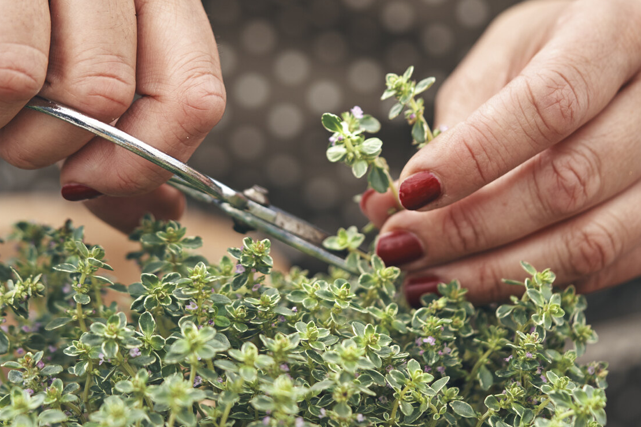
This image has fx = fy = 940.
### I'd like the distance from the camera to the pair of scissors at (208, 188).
about 243 millimetres

